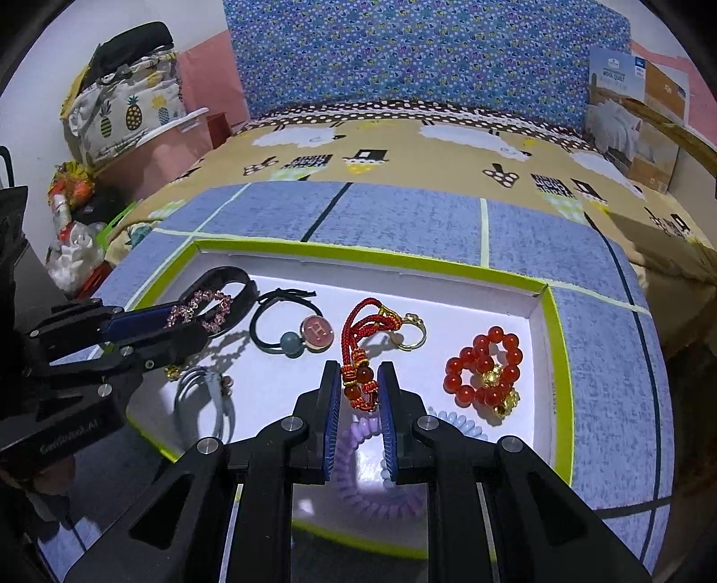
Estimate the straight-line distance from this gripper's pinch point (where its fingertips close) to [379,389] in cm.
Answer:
2.4

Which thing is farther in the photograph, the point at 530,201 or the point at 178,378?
the point at 530,201

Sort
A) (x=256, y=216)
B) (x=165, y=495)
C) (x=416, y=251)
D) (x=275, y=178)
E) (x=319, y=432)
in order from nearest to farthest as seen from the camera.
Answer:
(x=165, y=495)
(x=319, y=432)
(x=416, y=251)
(x=256, y=216)
(x=275, y=178)

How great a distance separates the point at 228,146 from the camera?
2.670 ft

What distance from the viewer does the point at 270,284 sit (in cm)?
20.4

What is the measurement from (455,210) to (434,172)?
0.287 metres

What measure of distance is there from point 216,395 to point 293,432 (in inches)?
3.35

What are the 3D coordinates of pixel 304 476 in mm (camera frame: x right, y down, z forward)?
(-14, 48, 64)

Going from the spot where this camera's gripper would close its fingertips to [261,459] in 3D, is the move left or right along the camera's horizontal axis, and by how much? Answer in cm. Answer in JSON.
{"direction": "left", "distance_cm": 2.6}

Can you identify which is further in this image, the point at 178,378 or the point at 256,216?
the point at 256,216

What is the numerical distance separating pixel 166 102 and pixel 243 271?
3.443 ft

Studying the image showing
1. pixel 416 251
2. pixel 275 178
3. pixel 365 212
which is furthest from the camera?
pixel 275 178

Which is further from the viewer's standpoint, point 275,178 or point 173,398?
point 275,178

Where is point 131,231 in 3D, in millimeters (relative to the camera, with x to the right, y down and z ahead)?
(-577, -178, 514)

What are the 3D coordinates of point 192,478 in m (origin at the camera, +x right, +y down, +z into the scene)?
(-0.043, 0.047, 0.052)

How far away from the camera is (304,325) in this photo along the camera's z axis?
158 millimetres

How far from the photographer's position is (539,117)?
82.1cm

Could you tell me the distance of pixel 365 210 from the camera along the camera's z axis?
0.858 feet

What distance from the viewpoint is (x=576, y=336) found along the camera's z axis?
0.477 feet

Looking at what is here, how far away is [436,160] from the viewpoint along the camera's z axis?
53.3 cm

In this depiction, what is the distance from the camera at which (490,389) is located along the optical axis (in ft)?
0.379

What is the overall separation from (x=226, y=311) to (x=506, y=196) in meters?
0.465

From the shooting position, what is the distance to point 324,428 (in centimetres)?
7.7

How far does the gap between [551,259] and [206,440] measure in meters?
0.262

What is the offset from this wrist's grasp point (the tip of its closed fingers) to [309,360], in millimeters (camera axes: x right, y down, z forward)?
(-29, -2, 30)

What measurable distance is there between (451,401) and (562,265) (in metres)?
0.164

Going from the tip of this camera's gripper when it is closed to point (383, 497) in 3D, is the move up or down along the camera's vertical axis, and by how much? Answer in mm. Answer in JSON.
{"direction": "down", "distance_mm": 52}
